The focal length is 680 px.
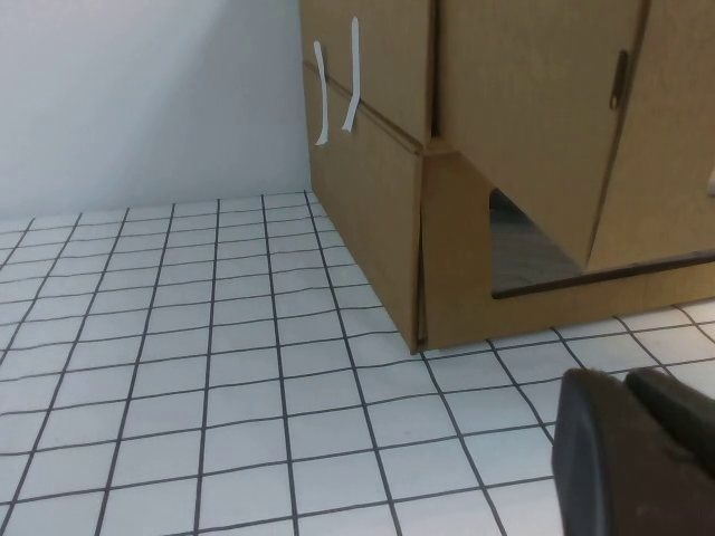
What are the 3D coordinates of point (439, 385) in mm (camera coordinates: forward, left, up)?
(431, -51, -71)

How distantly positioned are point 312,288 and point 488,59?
0.290 metres

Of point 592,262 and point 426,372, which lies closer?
point 592,262

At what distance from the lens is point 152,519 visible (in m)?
0.348

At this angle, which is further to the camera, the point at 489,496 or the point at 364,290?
the point at 364,290

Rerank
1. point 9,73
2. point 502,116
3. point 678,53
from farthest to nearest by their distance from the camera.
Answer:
point 9,73
point 502,116
point 678,53

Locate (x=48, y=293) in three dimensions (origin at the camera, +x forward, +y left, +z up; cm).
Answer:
(59.5, 27.0, -1.6)

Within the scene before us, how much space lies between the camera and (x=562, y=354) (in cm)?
45.3

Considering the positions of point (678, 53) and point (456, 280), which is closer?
point (678, 53)

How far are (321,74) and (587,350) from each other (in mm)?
344

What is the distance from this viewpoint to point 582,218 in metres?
0.258

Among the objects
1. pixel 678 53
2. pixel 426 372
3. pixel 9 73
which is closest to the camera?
pixel 678 53

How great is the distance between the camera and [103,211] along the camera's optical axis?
77.6cm

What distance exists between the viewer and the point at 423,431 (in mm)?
392

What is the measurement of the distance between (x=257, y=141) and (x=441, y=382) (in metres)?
0.428

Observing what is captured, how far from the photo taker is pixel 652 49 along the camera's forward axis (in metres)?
0.218

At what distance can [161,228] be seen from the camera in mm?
716

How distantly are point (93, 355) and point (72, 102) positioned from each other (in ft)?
1.146

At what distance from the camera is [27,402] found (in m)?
0.449

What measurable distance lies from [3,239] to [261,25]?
0.351 meters

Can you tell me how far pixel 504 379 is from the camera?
0.432m

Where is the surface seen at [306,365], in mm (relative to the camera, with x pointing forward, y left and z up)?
(462, 36, -62)

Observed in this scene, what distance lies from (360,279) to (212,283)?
12.9cm
